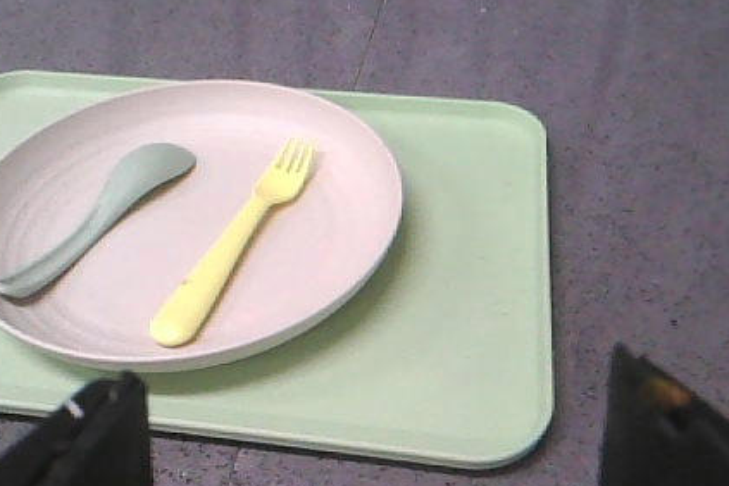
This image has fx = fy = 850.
How much reach is still needed along the approach axis to get level with the tray at column 426, row 371, in inches? Reply in plain English. -> Moving straight along its axis, the tool tip reaches the level of the tray at column 426, row 371 after 9.2 in.
Say how far the tool tip is from the plate at column 319, row 245. Report lengths in inches. Reply in plain English. -> Right now, the plate at column 319, row 245 is 13.2 in from the gripper tips.
What is the remaining forward travel for the fingers to reach the fork at column 190, row 305, in inches? Reply in plain English. -> The fork at column 190, row 305 lies ahead of the gripper tips, along the gripper axis, by 10.4 in.
How far must I translate sideways so my jaws align with the tray at column 426, row 371, in inches? Reply in plain English. -> Taken left-right from the claw, the tray at column 426, row 371 is located 1.1 in to the right.
